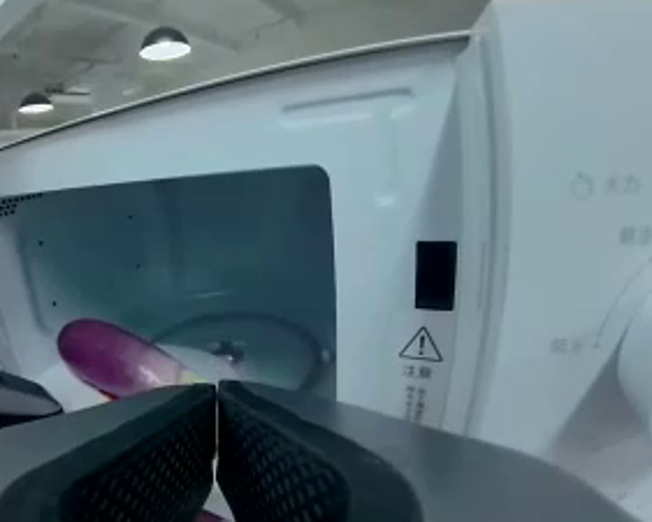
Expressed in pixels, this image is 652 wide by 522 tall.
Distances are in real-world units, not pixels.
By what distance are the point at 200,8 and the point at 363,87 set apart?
585.3 centimetres

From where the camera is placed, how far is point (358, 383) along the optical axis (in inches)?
5.33

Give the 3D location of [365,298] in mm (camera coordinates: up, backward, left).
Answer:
(-13, -125, -14)

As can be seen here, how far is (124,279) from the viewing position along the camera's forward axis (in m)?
0.384

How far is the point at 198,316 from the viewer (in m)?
0.407

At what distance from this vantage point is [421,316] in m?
0.120

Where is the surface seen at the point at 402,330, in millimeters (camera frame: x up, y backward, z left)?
(-24, -123, -26)

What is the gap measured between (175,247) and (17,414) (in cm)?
31.4

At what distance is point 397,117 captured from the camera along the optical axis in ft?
0.339

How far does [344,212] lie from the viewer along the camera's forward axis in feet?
0.386

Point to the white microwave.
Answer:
(646, 203)

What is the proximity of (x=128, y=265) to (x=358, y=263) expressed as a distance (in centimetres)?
37.1

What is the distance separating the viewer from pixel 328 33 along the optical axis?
569.7cm

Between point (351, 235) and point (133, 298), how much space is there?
375 millimetres

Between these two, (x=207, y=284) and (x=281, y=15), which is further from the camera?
(x=281, y=15)

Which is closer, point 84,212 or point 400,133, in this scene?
point 400,133

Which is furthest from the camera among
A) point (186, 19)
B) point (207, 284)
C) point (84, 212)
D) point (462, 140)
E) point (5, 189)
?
point (186, 19)

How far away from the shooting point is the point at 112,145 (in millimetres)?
134
